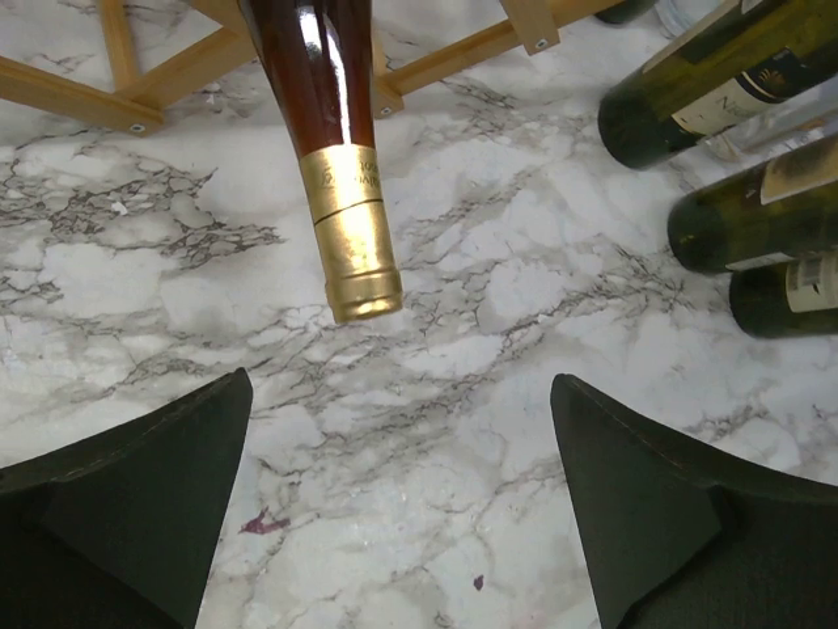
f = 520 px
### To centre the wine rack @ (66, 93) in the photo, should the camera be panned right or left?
left

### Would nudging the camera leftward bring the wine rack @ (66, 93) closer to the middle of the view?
yes

